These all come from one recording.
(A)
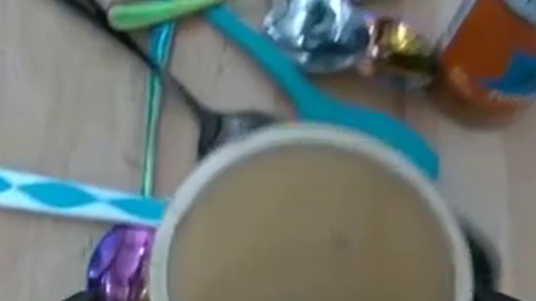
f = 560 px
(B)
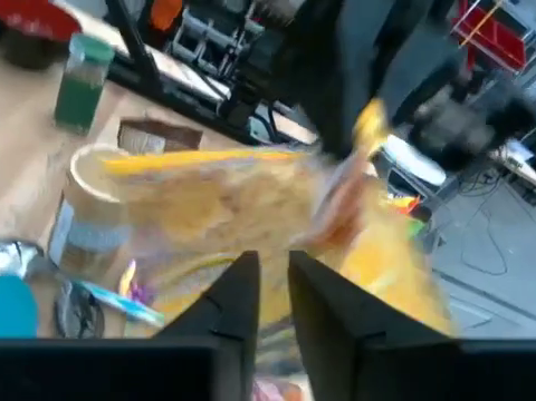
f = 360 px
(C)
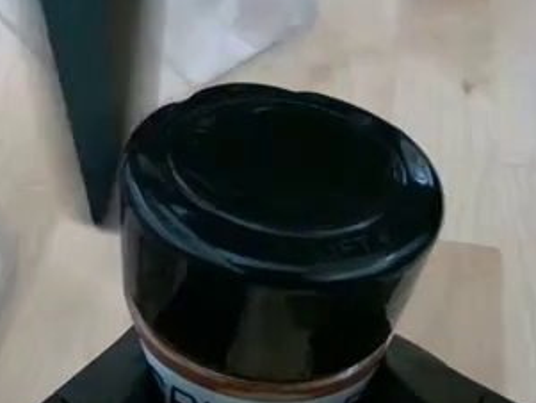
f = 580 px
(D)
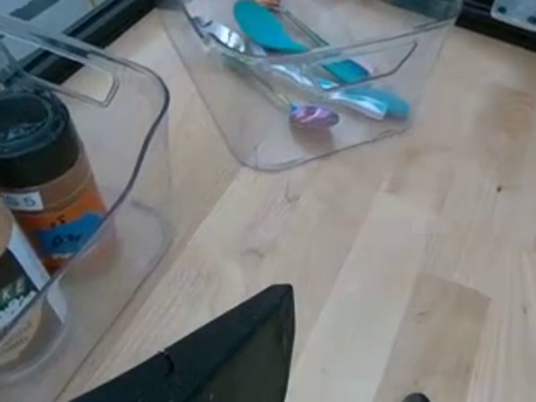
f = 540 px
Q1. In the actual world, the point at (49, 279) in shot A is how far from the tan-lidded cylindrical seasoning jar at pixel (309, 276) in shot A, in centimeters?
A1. 14 centimetres

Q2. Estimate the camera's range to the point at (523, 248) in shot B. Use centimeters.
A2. 392 centimetres

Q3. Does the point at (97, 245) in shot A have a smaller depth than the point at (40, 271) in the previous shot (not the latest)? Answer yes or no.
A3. yes

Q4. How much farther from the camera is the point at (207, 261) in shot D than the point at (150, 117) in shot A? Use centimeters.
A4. 11 centimetres

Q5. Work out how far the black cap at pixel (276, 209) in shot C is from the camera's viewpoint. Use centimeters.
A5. 7 centimetres

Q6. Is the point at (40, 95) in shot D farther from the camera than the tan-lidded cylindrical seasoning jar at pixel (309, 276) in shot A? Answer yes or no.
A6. yes

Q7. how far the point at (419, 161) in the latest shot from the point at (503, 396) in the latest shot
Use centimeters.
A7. 18 centimetres

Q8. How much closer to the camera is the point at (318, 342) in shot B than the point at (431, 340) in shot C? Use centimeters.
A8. 14 centimetres

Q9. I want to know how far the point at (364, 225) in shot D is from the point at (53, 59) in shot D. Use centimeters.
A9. 25 centimetres

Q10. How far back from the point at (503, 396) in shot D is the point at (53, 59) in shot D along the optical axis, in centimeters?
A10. 14 centimetres

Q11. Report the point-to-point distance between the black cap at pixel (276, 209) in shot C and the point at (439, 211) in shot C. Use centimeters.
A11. 2 centimetres

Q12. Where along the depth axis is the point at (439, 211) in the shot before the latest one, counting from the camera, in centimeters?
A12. 8 centimetres

